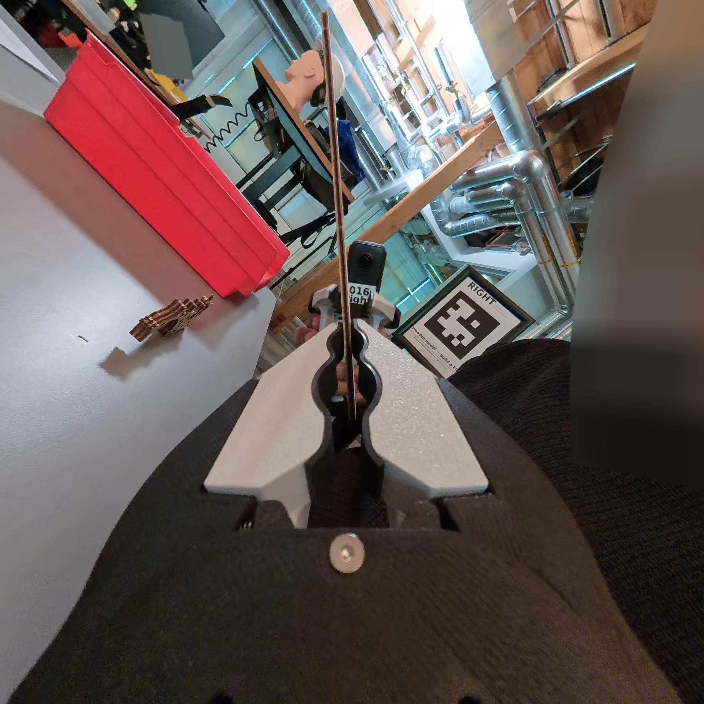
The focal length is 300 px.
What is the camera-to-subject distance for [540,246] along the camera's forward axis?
8.773ft

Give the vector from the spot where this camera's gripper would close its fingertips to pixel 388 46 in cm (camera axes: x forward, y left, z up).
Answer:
(339.7, -43.8, 365.4)

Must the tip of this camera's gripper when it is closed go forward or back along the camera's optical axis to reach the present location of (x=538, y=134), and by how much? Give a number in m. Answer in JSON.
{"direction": "forward", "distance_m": 2.446}

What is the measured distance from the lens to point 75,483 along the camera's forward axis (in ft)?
0.412

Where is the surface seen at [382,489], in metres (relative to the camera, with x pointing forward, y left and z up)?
(0.073, -0.008, -0.034)

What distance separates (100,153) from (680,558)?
2.067 feet

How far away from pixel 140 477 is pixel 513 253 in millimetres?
4079

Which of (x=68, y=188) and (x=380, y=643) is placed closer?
(x=380, y=643)

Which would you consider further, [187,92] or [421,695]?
[187,92]

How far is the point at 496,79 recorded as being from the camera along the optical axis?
6.882 ft

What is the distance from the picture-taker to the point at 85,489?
127 millimetres

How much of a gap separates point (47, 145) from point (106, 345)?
277 mm

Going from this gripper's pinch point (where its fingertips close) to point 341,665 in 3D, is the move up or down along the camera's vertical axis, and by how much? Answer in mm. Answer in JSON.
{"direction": "down", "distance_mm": 56}

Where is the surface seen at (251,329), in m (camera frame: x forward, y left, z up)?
(0.422, 0.144, 0.032)

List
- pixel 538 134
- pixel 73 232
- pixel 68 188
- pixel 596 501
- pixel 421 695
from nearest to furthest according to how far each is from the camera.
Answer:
pixel 421 695
pixel 596 501
pixel 73 232
pixel 68 188
pixel 538 134

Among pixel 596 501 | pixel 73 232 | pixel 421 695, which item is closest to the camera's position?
pixel 421 695

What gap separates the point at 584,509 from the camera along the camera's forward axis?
0.707 ft

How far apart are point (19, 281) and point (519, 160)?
2.864 meters

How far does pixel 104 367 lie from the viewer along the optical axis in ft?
0.578

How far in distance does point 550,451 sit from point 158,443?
299 millimetres

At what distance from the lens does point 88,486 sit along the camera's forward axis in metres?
0.129

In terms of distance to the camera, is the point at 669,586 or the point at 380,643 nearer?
the point at 380,643

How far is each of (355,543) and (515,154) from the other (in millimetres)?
2998

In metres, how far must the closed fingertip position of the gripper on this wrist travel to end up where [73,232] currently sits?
0.255

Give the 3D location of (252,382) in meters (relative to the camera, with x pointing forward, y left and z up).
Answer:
(0.094, 0.032, -0.010)

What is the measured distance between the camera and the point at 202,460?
70 mm

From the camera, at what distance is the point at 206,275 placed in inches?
15.66
